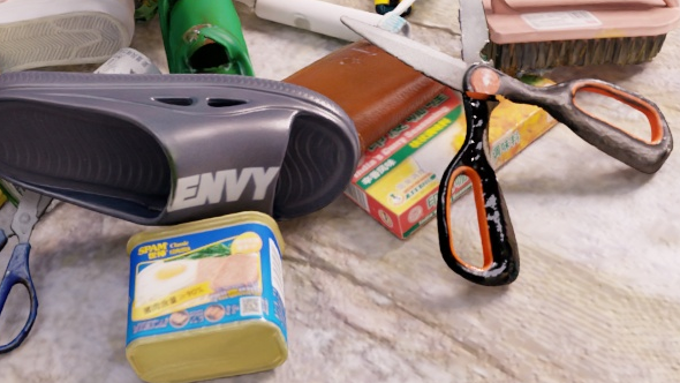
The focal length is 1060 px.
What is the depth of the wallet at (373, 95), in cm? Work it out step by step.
Edge pixels: (284, 80), (443, 92)
Physical span ≈ 11.5 cm
Span in pixels = sqrt((443 - 284)^2 + (92 - 80)^2) = 159 px
Distance = focal length * physical span / span in pixels = 1060 * 11.5 / 159 = 76.7 cm
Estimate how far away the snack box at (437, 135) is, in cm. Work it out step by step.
Edge pixels: (381, 225), (534, 106)
Physical span ≈ 13.4 cm
Span in pixels = sqrt((534 - 381)^2 + (225 - 106)^2) = 194 px
Distance = focal length * physical span / span in pixels = 1060 * 13.4 / 194 = 73.2 cm
